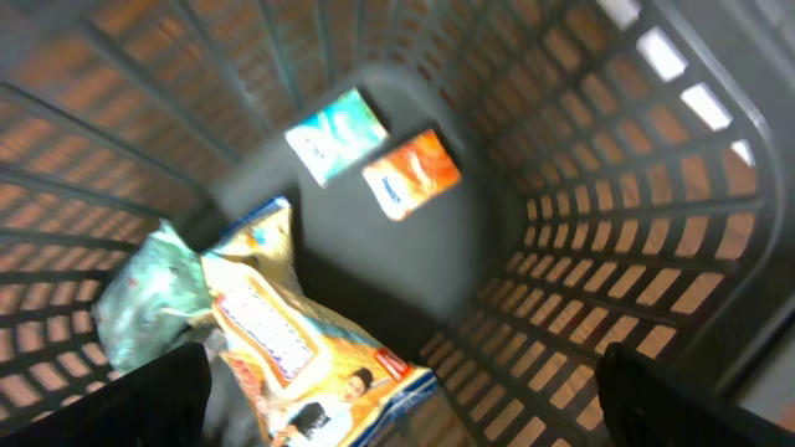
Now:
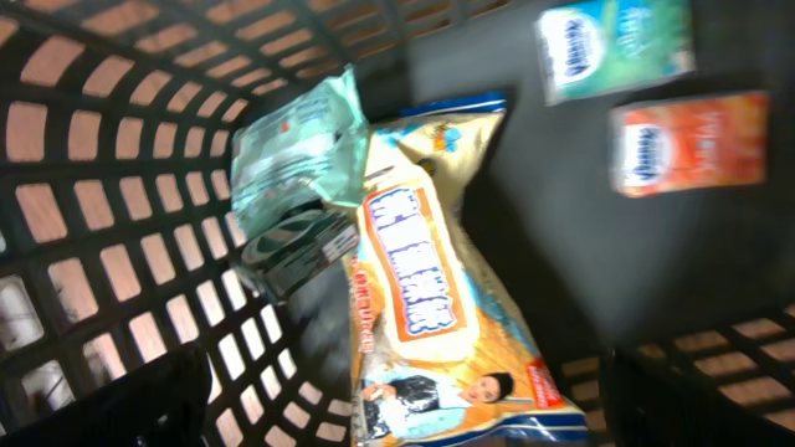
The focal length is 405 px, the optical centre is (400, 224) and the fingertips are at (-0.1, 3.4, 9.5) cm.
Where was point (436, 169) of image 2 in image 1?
[258, 260]
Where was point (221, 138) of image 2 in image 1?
[80, 316]
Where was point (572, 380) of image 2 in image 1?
[427, 356]
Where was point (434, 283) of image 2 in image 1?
[289, 335]
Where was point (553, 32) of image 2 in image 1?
[296, 144]
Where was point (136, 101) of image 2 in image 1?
out of view
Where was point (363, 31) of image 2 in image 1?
[165, 195]
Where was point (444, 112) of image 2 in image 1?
[248, 221]
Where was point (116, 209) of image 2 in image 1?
out of view
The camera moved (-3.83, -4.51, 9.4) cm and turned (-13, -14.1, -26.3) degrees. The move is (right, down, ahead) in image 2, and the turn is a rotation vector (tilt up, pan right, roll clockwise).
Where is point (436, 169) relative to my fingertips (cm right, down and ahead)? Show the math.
In image 1: (258, 260)
Lens distortion: small
With the camera's turn undone = (258, 260) rotated by (13, 14.1, 26.3) degrees = (378, 128)
Disparity in x = 378 - 436 = -58 px
Pixels from centre = 378 - 400 = -22 px
Depth = (focal length × move right - pixels from centre × move ahead) / disparity = (405 × (-3.83) - (-22) × 9.4) / (-58) = (-1551.15 - (-206.8)) / (-58) = -1344.35 / (-58) = 23.2 cm
Right of the camera = (x - centre x) × depth / focal length = (436 - 400) × 23.2 / 405 = 2.1 cm
Down from the camera = (y - centre y) × depth / focal length = (169 - 224) × 23.2 / 405 = -3.2 cm
Offset = (right, down, depth) - fingertips = (2.1, -3.2, 23.2) - (-0.1, 3.4, 9.5) = (2.2, -6.6, 13.7) cm
Would the fingertips close on that exact spot? no
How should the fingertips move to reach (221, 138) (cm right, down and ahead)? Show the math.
In image 1: (80, 316)
Lens distortion: small
With the camera's turn undone = (80, 316) rotated by (13, 14.1, 26.3) degrees = (226, 109)
Disparity in y = 109 - 138 = -29 px
Pixels from centre = 109 - 224 = -115 px
Depth = (focal length × move down - pixels from centre × move ahead) / disparity = (405 × (-4.51) - (-115) × 9.4) / (-29) = (-1826.55 - (-1081)) / (-29) = -745.55 / (-29) = 25.7 cm
Right of the camera = (x - centre x) × depth / focal length = (221 - 400) × 25.7 / 405 = -11.4 cm
Down from the camera = (y - centre y) × depth / focal length = (138 - 224) × 25.7 / 405 = -5.5 cm
Offset = (right, down, depth) - fingertips = (-11.4, -5.5, 25.7) - (-0.1, 3.4, 9.5) = (-11.3, -8.9, 16.2) cm
Would the fingertips close on that exact spot? no
